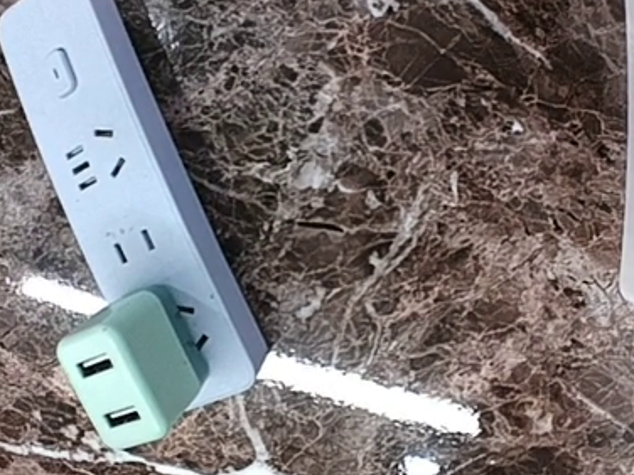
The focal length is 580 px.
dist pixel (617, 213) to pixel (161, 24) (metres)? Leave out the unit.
0.191
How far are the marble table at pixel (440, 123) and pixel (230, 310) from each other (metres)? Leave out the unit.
0.102
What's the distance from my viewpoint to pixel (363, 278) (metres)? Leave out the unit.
0.219
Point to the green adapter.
(132, 368)
